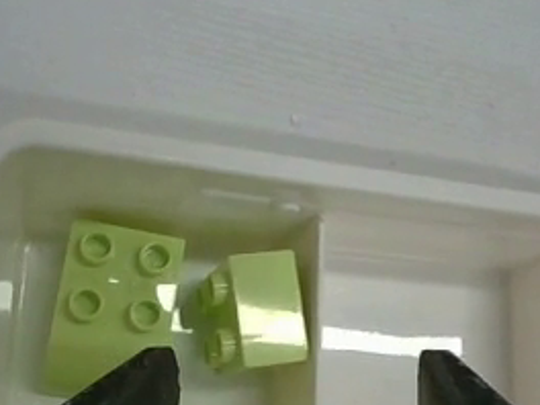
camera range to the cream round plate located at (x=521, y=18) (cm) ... cream round plate not visible
